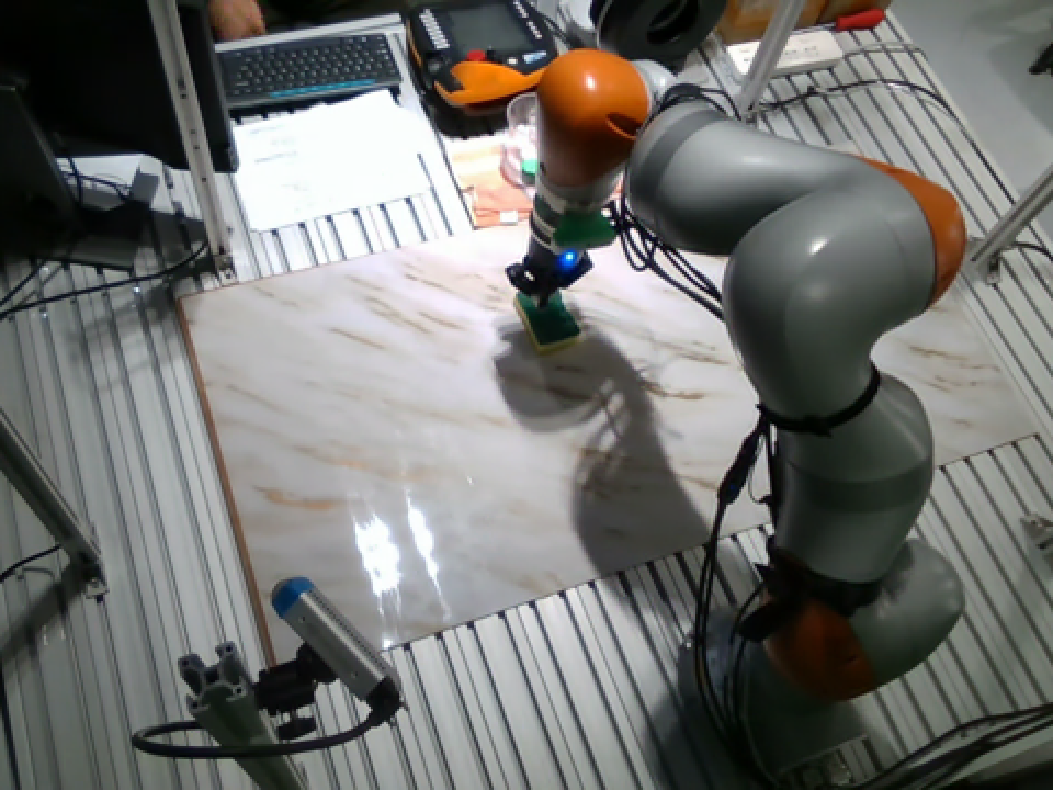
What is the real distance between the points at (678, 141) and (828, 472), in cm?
34.0
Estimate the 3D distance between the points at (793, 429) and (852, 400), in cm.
6.6
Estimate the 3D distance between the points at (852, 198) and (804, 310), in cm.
11.1
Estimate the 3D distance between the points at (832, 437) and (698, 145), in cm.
29.8
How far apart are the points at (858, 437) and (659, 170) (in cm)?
31.4
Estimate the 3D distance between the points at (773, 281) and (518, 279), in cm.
60.2
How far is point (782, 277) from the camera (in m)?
0.791
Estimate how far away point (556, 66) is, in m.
1.083
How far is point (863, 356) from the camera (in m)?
0.827
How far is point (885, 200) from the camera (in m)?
0.808
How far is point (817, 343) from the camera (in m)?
0.802
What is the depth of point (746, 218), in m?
0.926
